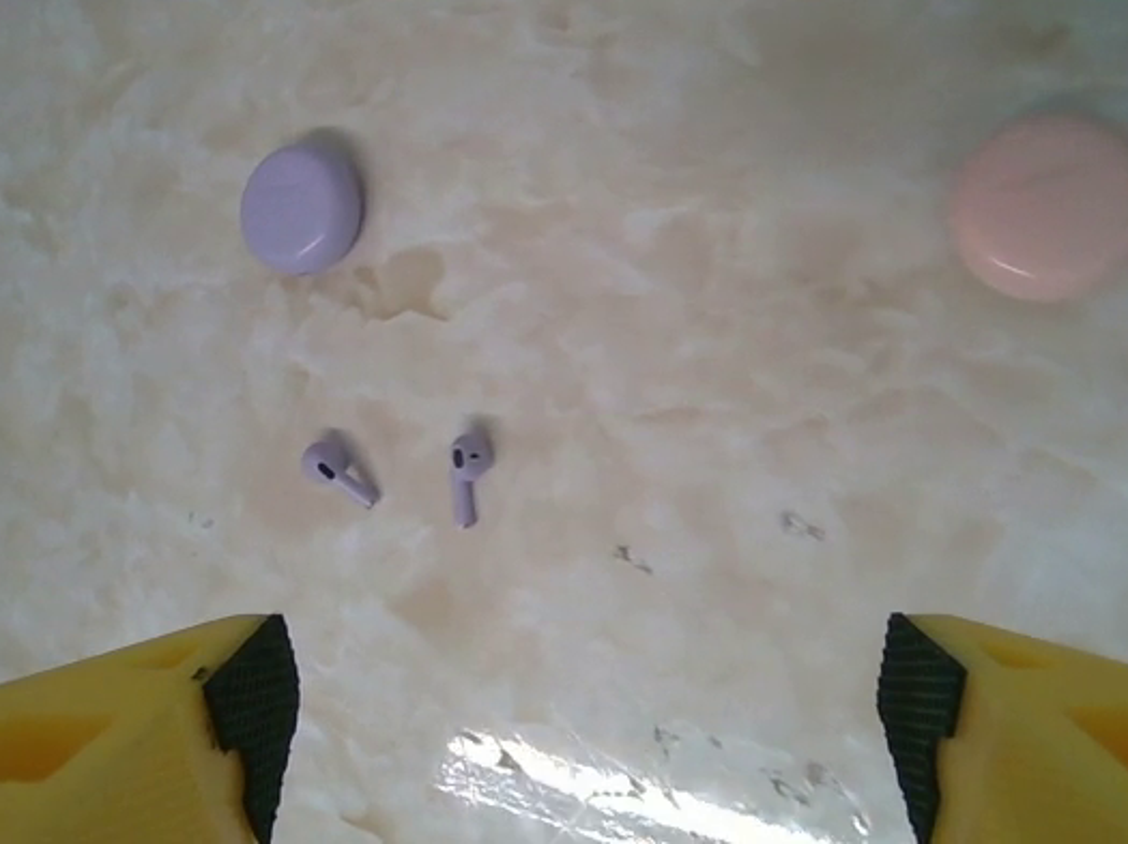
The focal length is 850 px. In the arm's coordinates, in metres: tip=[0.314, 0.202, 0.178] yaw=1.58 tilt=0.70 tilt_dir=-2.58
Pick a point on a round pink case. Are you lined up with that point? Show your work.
Round pink case: at (1051, 207)
Going straight down, the gripper lands at: (821, 527)
Error right in the image: about 0.063 m
Error up in the image: about 0.083 m
Image right, in the arm's axes = (cos(yaw), sin(yaw)) = (cos(1.58), sin(1.58)) = (-0.009, 1.000)
Image up, in the arm's axes = (-sin(yaw), cos(yaw)) = (-1.000, -0.009)
Move = error right * image right + error up * image up = 0.063 * (-0.009, 1.000) + 0.083 * (-1.000, -0.009) = (-0.084, 0.062) m
Target = tip + move = (0.314, 0.202) + (-0.084, 0.062) = (0.230, 0.264) m
Distance to move = sqrt((-0.084)^2 + 0.062^2) = 0.104 m
Lined up (within 0.02 m)? 0.104 >= 0.02, so no
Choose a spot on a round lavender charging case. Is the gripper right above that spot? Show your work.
Round lavender charging case: at (301, 207)
Going straight down, the gripper lands at: (821, 527)
Error right in the image: about -0.176 m
Error up in the image: about 0.111 m
Image right, in the arm's axes = (cos(yaw), sin(yaw)) = (cos(1.58), sin(1.58)) = (-0.009, 1.000)
Image up, in the arm's axes = (-sin(yaw), cos(yaw)) = (-1.000, -0.009)
Move = error right * image right + error up * image up = -0.176 * (-0.009, 1.000) + 0.111 * (-1.000, -0.009) = (-0.109, -0.177) m
Target = tip + move = (0.314, 0.202) + (-0.109, -0.177) = (0.205, 0.025) m
Distance to move = sqrt((-0.109)^2 + (-0.177)^2) = 0.208 m
Lined up (within 0.02 m)? 0.208 >= 0.02, so no
